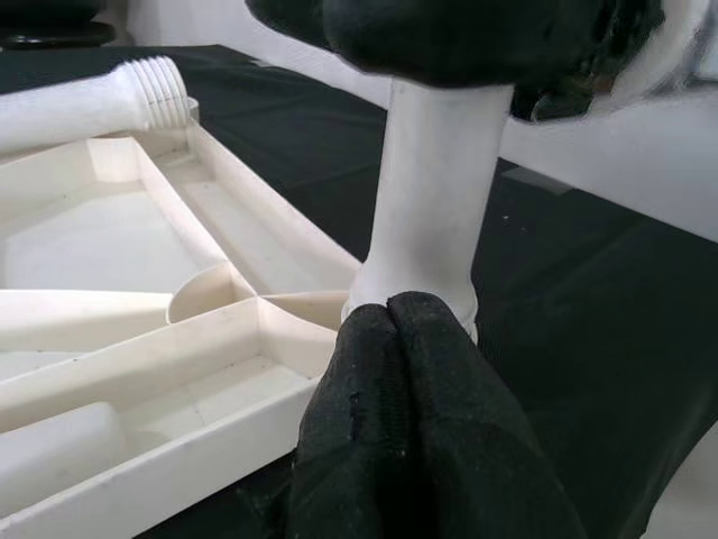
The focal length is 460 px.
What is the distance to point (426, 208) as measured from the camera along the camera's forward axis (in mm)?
158

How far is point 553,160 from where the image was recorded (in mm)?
439

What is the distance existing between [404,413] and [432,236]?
0.107 metres

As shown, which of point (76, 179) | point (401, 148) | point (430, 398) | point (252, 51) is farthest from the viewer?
point (252, 51)

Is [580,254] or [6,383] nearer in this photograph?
[6,383]

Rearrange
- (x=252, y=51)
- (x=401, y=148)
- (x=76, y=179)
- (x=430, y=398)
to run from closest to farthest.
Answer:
(x=430, y=398) < (x=401, y=148) < (x=76, y=179) < (x=252, y=51)

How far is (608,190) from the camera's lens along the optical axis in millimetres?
411

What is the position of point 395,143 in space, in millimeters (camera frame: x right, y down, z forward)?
(10, -42, 153)

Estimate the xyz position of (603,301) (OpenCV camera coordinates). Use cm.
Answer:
(14.5, 1.9, 27.9)

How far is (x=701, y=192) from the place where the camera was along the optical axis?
0.360 m

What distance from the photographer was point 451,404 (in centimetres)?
6.2

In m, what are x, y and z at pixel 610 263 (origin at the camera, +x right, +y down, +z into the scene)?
(0.171, -0.004, 0.319)

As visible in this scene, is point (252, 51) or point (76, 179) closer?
point (76, 179)

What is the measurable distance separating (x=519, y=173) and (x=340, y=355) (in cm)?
41.4

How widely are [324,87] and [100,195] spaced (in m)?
0.423

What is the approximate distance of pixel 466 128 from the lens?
0.140 m

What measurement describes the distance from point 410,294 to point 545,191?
0.365m

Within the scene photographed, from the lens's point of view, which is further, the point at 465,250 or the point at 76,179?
the point at 76,179

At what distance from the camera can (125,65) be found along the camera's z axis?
33.4 cm

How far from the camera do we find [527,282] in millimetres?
286

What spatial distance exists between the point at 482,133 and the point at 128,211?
244mm

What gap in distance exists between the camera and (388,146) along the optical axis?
0.158 m
